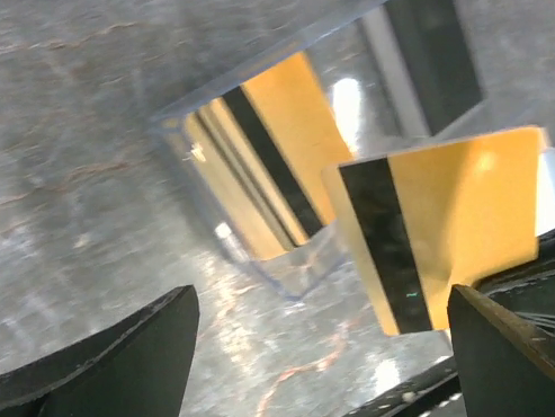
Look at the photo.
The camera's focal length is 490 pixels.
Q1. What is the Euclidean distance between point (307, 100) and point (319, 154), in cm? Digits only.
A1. 2.7

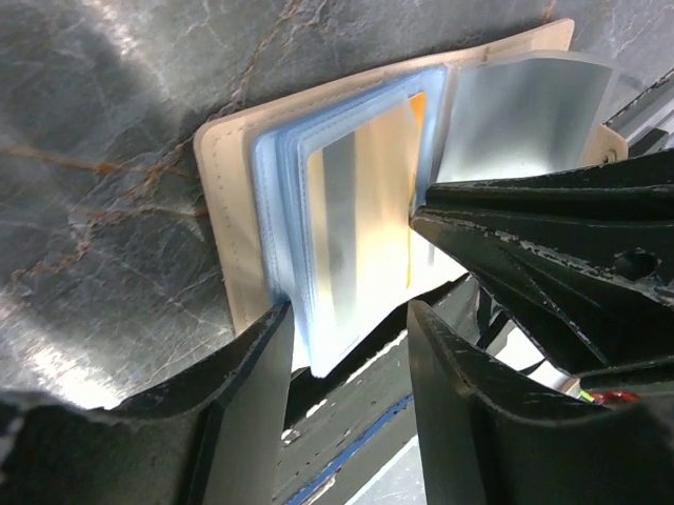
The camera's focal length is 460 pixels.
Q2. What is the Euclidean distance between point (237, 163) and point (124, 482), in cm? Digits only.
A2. 8.1

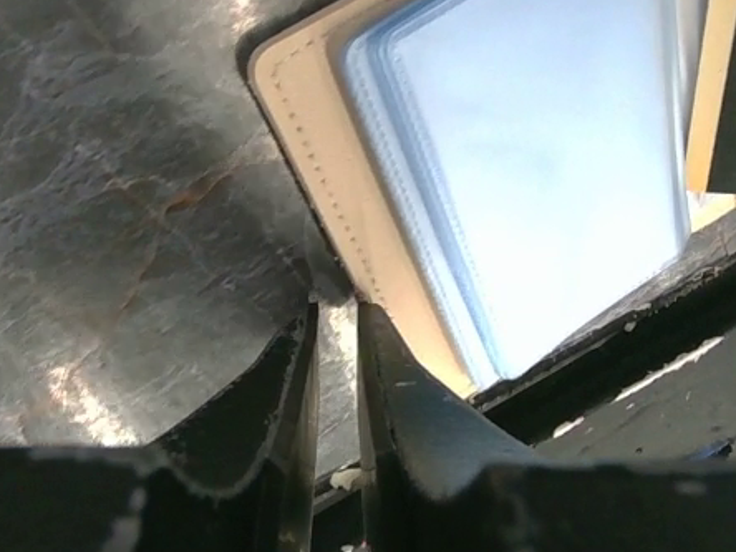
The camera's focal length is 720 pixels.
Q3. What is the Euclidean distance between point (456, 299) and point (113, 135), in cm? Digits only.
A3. 7.8

